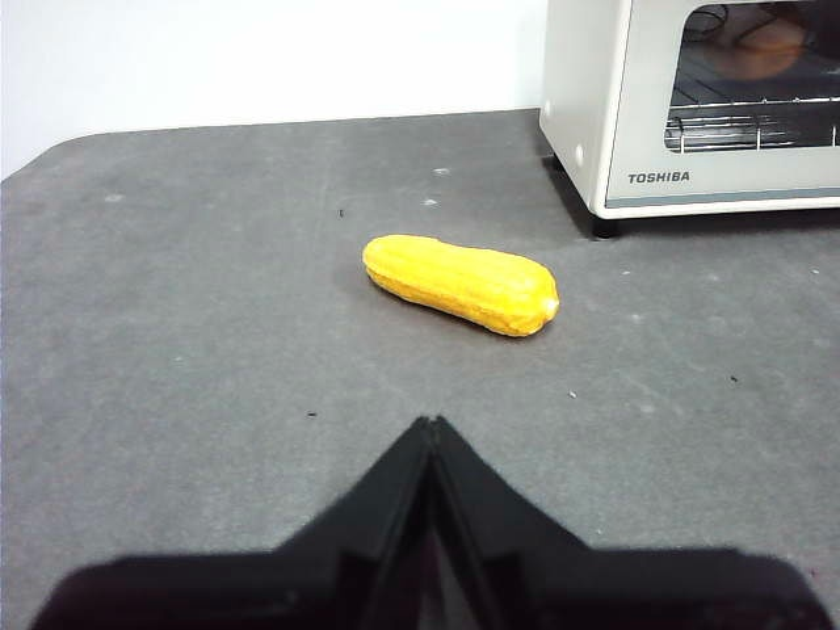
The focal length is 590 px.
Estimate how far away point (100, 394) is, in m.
0.32
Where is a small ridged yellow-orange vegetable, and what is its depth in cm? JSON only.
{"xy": [503, 292], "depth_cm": 32.7}
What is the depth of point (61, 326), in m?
0.38
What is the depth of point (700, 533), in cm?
23.5
